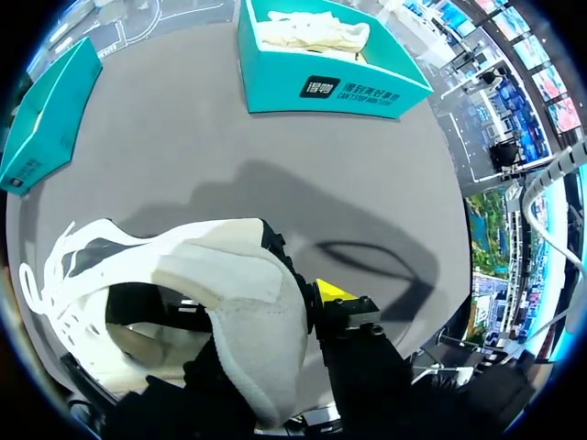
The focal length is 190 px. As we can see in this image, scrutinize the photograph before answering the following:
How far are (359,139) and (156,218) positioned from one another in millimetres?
396

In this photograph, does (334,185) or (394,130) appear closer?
(334,185)

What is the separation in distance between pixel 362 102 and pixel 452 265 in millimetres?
505

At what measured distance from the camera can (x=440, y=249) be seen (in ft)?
1.331

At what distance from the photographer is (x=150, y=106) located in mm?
248

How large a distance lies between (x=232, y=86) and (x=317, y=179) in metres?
0.243

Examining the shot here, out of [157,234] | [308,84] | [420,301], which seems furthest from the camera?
[420,301]

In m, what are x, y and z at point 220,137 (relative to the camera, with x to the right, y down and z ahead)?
(-0.125, -0.119, 0.283)

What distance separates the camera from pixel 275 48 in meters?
0.177

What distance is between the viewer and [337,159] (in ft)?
1.118

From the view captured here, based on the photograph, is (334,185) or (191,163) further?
(334,185)

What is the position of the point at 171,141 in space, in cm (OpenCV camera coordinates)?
(-20.7, -11.5, 25.7)

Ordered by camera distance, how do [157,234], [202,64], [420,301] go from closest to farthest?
[157,234] < [202,64] < [420,301]

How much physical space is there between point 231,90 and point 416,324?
25.91 inches

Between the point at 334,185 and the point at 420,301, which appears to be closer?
the point at 334,185

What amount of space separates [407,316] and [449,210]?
32.7cm

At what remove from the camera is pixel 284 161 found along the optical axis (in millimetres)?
310

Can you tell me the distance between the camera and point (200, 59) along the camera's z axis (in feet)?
0.942

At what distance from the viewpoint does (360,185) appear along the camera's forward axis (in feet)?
1.142

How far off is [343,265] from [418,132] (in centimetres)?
43.5

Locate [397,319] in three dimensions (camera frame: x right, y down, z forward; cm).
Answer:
(21.7, 23.6, 33.5)

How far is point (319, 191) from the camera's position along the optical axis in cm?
32.0

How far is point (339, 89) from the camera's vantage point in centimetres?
27.8
